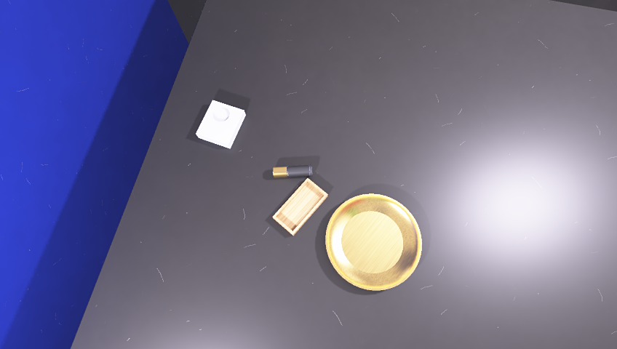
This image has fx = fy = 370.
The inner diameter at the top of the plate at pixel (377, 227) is 145 millimetres.
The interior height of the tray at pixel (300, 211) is 9 millimetres.
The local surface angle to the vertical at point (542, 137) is 90°.
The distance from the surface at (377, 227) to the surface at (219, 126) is 318 millimetres.
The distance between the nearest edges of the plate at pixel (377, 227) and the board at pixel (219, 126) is 213 millimetres.
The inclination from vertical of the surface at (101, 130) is 0°.
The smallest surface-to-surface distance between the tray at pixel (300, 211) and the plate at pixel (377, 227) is 27 millimetres.
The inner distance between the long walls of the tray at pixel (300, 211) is 36 millimetres.
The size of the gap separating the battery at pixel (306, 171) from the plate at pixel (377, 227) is 71 millimetres.
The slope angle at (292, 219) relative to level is 0°.
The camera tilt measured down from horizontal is 72°.
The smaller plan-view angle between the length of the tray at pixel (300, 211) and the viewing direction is 42°.
